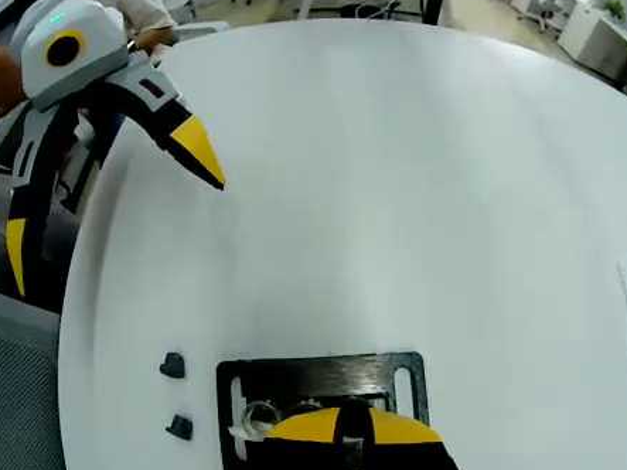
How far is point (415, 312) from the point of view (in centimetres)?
19.2

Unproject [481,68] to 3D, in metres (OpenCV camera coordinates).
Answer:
(0.234, -0.253, 0.339)

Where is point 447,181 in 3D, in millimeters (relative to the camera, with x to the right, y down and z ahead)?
(117, -49, 242)

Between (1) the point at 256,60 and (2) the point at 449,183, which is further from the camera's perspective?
(1) the point at 256,60

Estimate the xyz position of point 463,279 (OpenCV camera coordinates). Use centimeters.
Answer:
(11.1, 3.2, 20.0)

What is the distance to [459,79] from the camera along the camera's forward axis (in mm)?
320

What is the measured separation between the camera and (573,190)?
0.776ft

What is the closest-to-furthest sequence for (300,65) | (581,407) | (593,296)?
1. (581,407)
2. (593,296)
3. (300,65)

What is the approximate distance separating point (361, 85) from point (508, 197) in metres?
0.200

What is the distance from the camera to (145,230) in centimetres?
23.9

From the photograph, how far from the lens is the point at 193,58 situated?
377mm

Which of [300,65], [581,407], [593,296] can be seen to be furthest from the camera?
[300,65]

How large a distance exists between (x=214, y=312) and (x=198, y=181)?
122mm

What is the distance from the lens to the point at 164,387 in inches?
6.97

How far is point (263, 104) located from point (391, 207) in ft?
0.598

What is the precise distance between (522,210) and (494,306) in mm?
104

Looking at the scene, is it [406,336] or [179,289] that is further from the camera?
[179,289]

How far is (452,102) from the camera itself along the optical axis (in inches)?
11.62

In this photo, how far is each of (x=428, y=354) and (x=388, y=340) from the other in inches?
1.16

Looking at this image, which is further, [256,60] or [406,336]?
[256,60]

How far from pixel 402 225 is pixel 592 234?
21.9cm

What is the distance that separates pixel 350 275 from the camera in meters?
0.208

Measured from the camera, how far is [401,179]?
24.5cm
